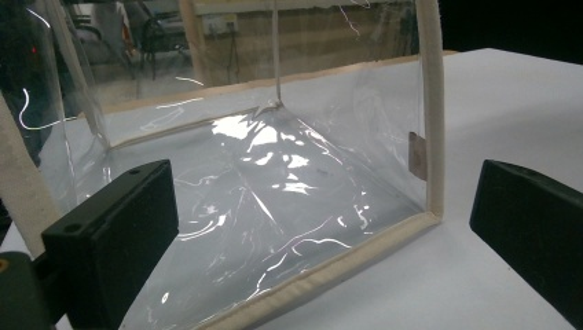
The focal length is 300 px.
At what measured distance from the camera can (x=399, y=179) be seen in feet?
0.826

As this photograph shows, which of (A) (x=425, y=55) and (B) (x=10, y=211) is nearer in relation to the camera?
(B) (x=10, y=211)

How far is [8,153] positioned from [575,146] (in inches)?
16.49

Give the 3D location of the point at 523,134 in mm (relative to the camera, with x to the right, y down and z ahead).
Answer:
(247, -33, 316)

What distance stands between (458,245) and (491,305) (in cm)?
4.1

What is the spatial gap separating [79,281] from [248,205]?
0.171 meters

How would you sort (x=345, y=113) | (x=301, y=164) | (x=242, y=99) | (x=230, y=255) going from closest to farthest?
(x=230, y=255) → (x=301, y=164) → (x=345, y=113) → (x=242, y=99)

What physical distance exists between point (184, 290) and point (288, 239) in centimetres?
6.9

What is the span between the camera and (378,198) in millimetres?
232

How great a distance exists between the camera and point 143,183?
77 millimetres

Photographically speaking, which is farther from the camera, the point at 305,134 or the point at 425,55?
the point at 305,134

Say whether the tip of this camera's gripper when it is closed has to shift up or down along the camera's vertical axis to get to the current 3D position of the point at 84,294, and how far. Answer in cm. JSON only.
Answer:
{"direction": "down", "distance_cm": 2.4}

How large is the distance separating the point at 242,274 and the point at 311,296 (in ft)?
0.141

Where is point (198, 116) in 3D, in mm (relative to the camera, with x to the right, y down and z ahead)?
(-114, -60, 366)

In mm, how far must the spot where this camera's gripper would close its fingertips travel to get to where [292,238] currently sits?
100

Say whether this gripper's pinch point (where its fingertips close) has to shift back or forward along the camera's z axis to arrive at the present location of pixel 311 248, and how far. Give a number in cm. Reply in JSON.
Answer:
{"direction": "forward", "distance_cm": 8.1}

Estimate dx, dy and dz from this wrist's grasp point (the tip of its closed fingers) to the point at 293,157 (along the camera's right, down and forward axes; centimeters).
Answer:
(-0.8, -0.9, 17.4)

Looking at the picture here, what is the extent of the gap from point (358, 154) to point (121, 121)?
0.914 ft

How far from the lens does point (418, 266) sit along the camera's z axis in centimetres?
17.7

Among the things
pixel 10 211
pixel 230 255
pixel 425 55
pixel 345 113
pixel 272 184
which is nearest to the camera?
pixel 10 211

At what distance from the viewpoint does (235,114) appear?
1.213 feet

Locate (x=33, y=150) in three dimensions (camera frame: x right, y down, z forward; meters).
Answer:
(-0.090, -0.005, 0.104)

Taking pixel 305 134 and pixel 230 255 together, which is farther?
pixel 305 134

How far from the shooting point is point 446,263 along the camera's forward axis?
0.178m

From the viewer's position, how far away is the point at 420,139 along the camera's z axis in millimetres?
197

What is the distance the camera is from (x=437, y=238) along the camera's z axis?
0.195 metres

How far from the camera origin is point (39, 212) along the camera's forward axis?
94mm
